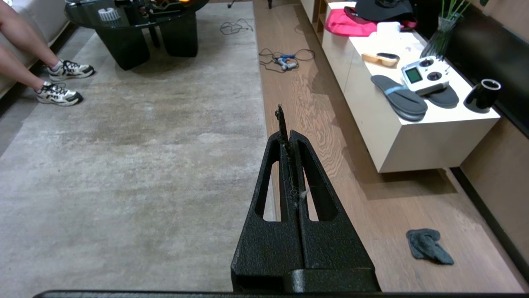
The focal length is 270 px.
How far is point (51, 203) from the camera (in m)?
1.211
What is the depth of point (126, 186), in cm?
126.4
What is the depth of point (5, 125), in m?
1.550
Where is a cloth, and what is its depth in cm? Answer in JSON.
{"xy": [427, 246], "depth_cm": 99.7}
